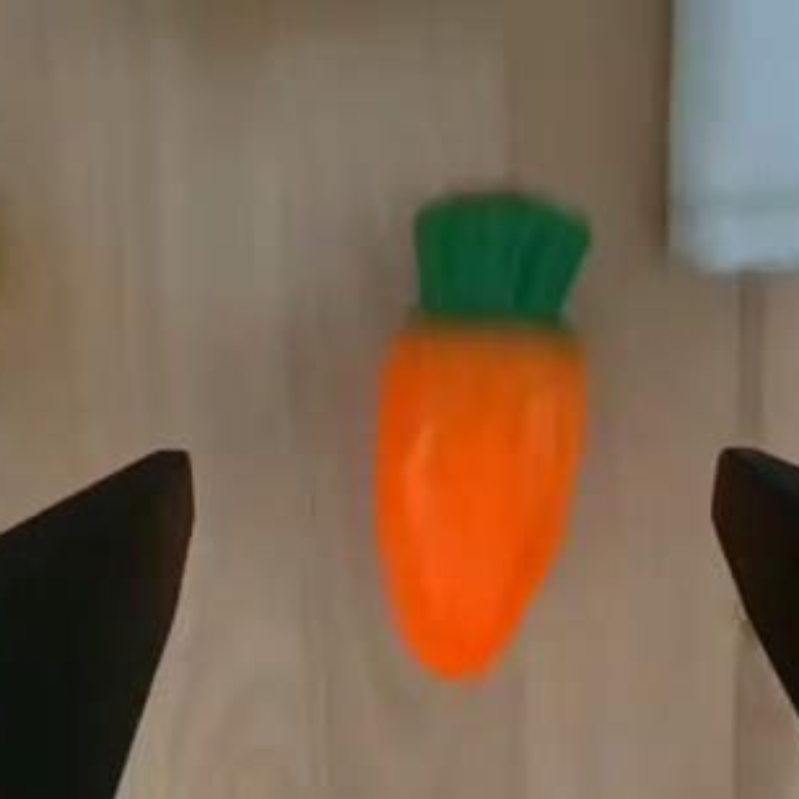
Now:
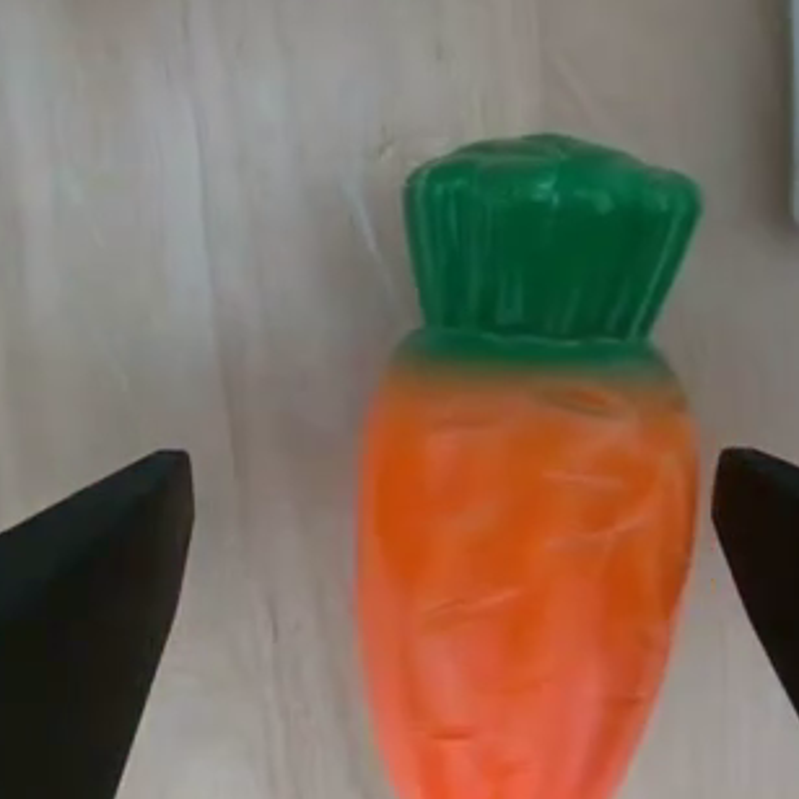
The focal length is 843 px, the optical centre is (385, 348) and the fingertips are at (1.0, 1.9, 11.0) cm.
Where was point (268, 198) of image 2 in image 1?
[325, 220]
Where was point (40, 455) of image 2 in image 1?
[161, 392]
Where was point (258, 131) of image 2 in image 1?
[321, 176]
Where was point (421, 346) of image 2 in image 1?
[422, 317]
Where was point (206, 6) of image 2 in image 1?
[293, 94]
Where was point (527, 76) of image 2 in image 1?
[499, 151]
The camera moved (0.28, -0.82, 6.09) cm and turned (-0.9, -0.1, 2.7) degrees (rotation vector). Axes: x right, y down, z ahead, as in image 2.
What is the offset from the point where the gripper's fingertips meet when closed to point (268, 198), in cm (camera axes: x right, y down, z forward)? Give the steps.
Same point in image 1: (325, 220)
Lens distortion: small
With the camera's turn undone = (325, 220) rotated by (0.9, 0.1, -2.7) degrees = (320, 209)
Shift in x = 320 − 268 = 52 px
Pixels from centre = 320 − 385 = -65 px
Depth = (focal length × move right − pixels from centre × move ahead) ÷ shift = (843 × 0.28 − (-65) × 6.09) ÷ 52 = (236.04 − (-395.85)) ÷ 52 = 631.89 ÷ 52 = 12.2 cm
Right of the camera = (x − centre x) × depth ÷ focal length = (268 − 385) × 12.2 ÷ 843 = -1.7 cm
Down from the camera = (y − centre y) × depth ÷ focal length = (198 − 348) × 12.2 ÷ 843 = -2.2 cm
Offset = (right, down, depth) − fingertips = (-1.7, -2.2, 12.2) − (1.0, 1.9, 11.0) = (-2.7, -4.1, 1.2) cm
Between the fingers? no
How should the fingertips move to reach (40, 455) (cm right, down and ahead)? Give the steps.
Same point in image 1: (161, 392)
Lens distortion: small
With the camera's turn undone = (161, 392) rotated by (0.9, 0.1, -2.7) degrees = (165, 389)
Shift in x = 165 − 40 = 125 px
Pixels from centre = 165 − 385 = -220 px
Depth = (focal length × move right − pixels from centre × move ahead) ÷ shift = (843 × 0.28 − (-220) × 6.09) ÷ 125 = (236.04 − (-1339.8)) ÷ 125 = 1575.84 ÷ 125 = 12.6 cm
Right of the camera = (x − centre x) × depth ÷ focal length = (40 − 385) × 12.6 ÷ 843 = -5.2 cm
Down from the camera = (y − centre y) × depth ÷ focal length = (455 − 348) × 12.6 ÷ 843 = 1.6 cm
Offset = (right, down, depth) − fingertips = (-5.2, 1.6, 12.6) − (1.0, 1.9, 11.0) = (-6.2, -0.3, 1.6) cm
Between the fingers? no
